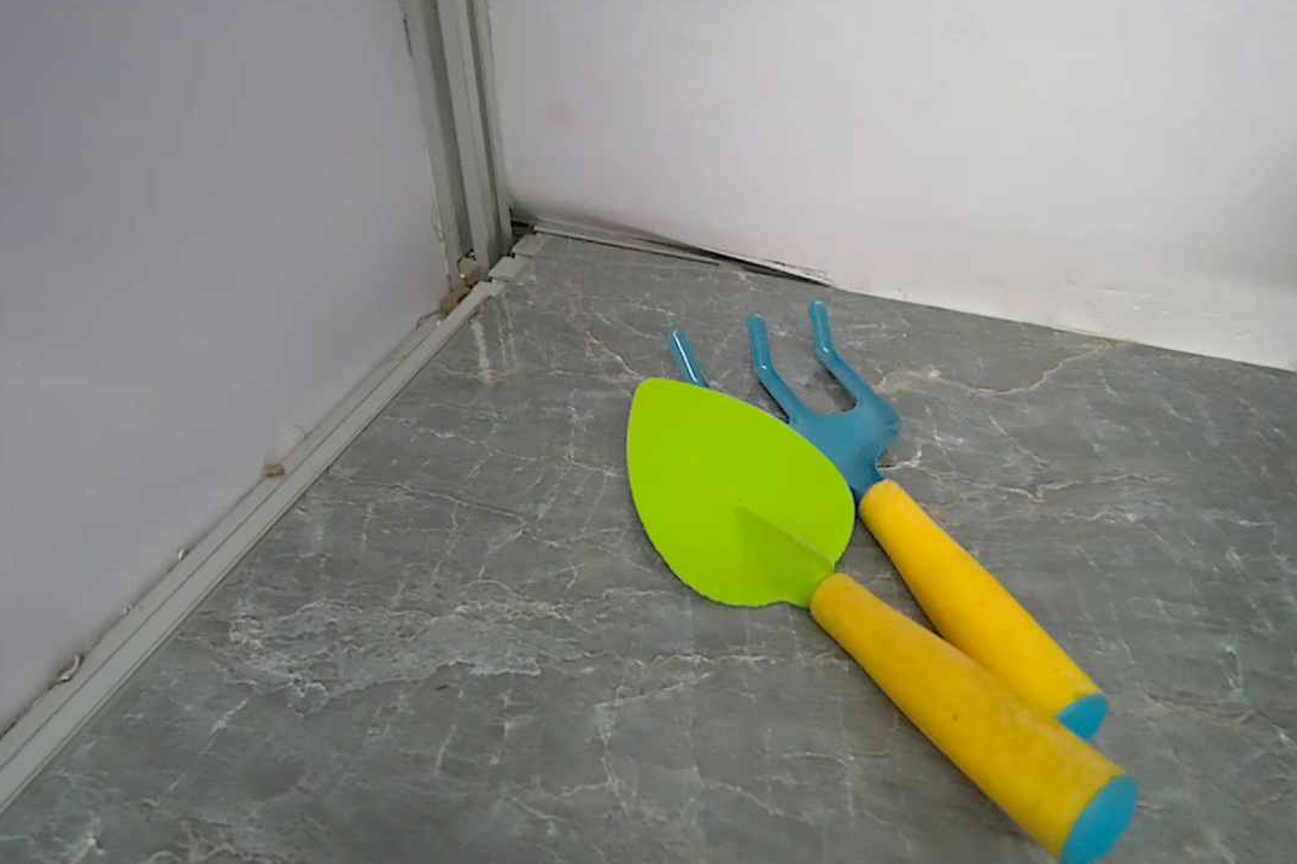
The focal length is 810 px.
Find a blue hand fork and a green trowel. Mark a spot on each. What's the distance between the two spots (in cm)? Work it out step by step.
Blue hand fork: at (848, 443), depth ≈ 31.6 cm
Green trowel: at (734, 498), depth ≈ 29.2 cm
Gap in the image plane ≈ 5.0 cm
Depth gap = 31.6 - 29.2 = 2.4 cm
Total distance = √(gap in the image plane² + depth gap²) = √(5.0² + 2.4²) = 5.5 cm
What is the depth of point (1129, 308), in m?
0.418
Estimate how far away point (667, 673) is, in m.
0.245
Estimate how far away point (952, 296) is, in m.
0.439
